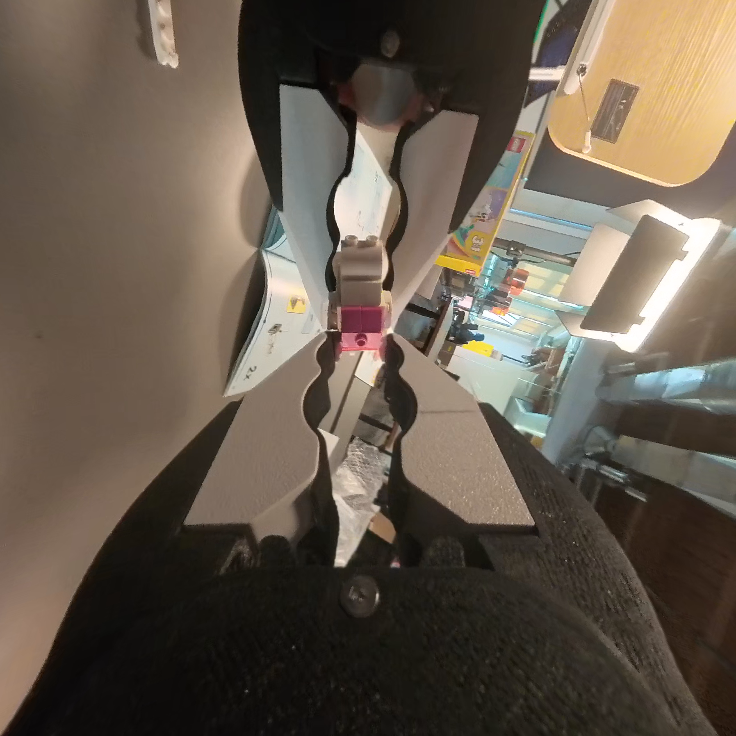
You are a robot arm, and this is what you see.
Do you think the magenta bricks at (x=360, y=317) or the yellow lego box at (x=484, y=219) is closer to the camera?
magenta bricks
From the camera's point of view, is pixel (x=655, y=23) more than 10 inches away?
Yes
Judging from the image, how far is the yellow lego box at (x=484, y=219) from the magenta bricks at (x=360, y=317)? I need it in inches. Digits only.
16.0
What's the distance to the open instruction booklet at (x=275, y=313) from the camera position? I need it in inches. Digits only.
10.4
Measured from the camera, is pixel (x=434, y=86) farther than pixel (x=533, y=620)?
Yes
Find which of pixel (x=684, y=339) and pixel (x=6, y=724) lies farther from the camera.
pixel (x=684, y=339)
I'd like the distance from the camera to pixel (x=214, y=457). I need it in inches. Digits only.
3.0
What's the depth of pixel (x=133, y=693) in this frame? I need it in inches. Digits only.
1.6
